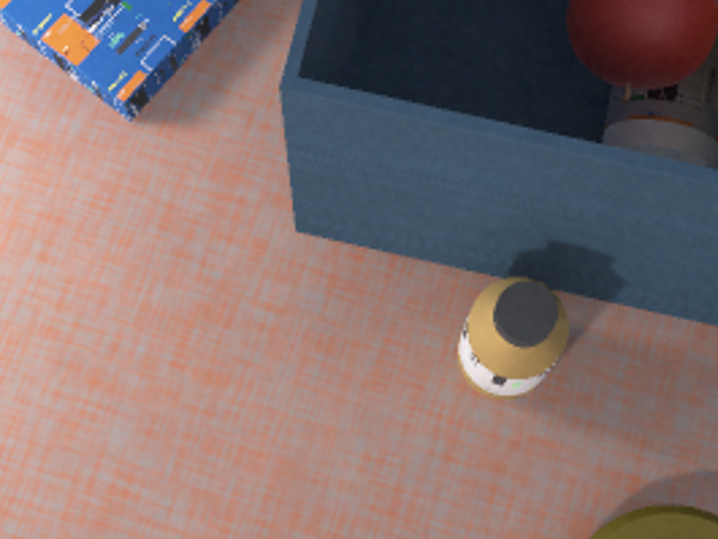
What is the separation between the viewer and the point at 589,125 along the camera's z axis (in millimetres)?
820

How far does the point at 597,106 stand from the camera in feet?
2.699

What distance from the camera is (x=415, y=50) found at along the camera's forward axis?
0.830m

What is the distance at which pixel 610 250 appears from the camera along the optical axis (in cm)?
70.4

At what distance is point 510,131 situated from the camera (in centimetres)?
58.8

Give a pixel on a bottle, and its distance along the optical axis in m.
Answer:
(513, 337), 0.683 m

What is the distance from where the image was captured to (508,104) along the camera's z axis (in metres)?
0.823

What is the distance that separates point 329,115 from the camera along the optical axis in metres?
0.611
